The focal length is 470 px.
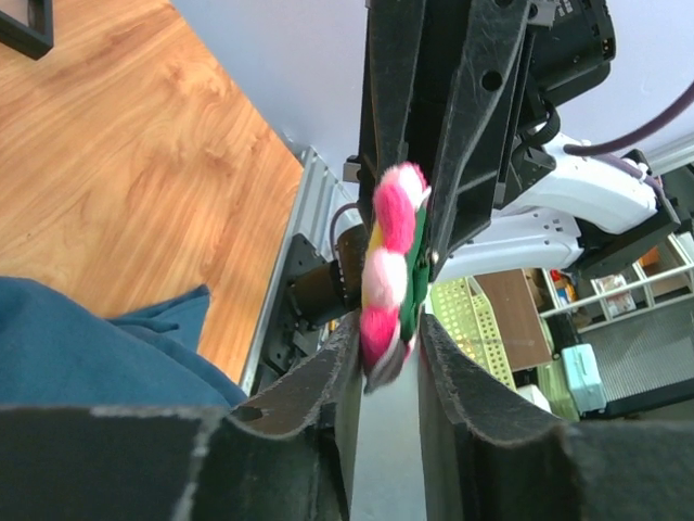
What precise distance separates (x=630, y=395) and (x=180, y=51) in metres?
4.549

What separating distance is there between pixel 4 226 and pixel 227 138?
29.1cm

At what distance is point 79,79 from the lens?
413mm

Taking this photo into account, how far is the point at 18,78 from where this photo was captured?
1.200ft

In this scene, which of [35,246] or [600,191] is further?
[600,191]

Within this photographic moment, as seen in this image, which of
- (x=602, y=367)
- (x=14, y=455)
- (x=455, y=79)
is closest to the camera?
(x=14, y=455)

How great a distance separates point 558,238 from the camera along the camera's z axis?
47.5 cm

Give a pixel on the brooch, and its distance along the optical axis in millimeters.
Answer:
[392,277], 119 millimeters

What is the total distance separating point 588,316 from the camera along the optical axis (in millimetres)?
4363

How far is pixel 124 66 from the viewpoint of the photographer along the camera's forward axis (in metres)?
0.466

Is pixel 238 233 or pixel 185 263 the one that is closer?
pixel 185 263

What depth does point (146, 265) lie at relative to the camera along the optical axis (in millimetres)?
394

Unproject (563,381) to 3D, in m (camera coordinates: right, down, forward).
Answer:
(1.884, 1.055, 3.890)

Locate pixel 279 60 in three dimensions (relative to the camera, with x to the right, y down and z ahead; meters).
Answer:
(-0.093, -0.281, 0.672)

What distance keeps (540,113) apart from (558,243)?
0.227m

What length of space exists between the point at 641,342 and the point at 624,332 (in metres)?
0.171

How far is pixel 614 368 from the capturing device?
160.29 inches

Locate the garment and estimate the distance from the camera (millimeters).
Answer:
(36,337), 203 millimeters

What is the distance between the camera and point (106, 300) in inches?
13.87
